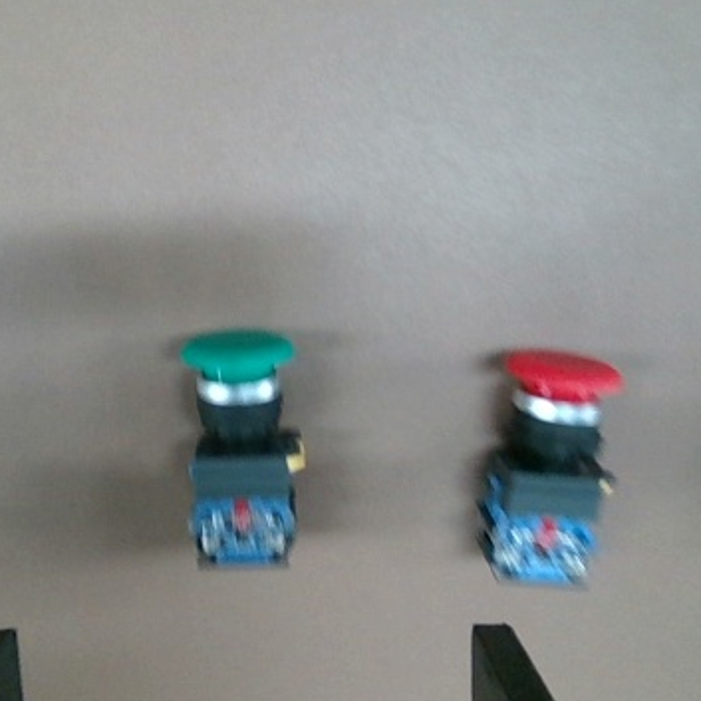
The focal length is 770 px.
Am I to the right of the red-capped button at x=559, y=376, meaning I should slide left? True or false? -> False.
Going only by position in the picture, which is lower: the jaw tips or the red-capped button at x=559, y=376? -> The jaw tips are lower in the picture.
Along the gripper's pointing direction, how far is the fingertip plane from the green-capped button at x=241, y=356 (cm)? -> Around 8.9cm to go.
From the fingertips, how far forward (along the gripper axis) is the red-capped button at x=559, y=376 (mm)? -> The red-capped button at x=559, y=376: 91mm.
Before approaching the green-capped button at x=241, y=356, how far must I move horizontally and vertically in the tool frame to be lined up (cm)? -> Move the gripper 0.6cm to the left and 5.1cm up.
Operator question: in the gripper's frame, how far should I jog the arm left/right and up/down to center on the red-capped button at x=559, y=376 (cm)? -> The sideways and vertical offset from the gripper's axis to the red-capped button at x=559, y=376 is 9.7cm to the right and 4.4cm up.
